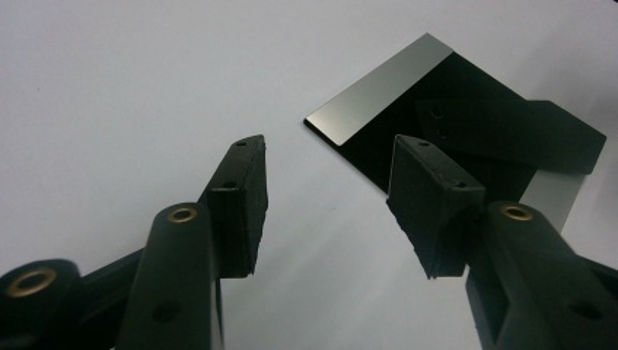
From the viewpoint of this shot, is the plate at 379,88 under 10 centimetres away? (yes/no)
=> No
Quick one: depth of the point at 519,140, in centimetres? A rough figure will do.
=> 22 centimetres
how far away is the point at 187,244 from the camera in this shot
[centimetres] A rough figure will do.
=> 7 centimetres
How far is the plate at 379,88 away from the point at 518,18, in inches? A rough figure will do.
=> 9 inches
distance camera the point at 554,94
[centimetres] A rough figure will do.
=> 27 centimetres
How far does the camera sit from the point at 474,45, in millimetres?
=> 289 millimetres
